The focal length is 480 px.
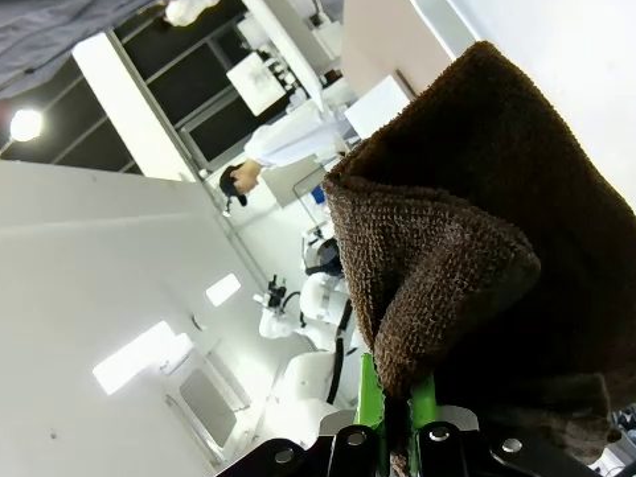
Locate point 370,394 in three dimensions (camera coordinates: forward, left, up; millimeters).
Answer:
(120, -14, -40)

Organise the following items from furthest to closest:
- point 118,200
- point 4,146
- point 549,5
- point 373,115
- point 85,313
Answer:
1. point 4,146
2. point 118,200
3. point 85,313
4. point 373,115
5. point 549,5

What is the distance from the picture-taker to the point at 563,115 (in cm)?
33.1

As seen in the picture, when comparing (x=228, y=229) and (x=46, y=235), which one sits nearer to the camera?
(x=46, y=235)

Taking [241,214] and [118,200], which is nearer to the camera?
[118,200]

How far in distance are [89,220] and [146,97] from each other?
10.931ft

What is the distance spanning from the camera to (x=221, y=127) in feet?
20.10

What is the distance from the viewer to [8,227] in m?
2.32

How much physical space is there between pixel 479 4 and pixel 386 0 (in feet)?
0.69

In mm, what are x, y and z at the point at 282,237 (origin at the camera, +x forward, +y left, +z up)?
(6003, 444, 17)

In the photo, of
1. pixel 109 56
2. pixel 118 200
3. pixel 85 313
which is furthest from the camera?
pixel 109 56

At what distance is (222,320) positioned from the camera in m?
4.32

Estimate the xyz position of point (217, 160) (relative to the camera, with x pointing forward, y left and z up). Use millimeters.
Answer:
(6150, 1307, 1021)

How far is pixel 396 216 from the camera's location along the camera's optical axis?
11.8 cm

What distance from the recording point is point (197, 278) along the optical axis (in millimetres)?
4379

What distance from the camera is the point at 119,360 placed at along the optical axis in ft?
8.57

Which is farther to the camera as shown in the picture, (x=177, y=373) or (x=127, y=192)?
(x=127, y=192)

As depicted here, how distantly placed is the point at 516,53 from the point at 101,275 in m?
3.08

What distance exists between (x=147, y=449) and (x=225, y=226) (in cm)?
388.6

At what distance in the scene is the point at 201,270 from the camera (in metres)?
4.54

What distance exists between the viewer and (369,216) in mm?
121

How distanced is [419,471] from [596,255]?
0.271 feet

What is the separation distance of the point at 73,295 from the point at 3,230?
564mm
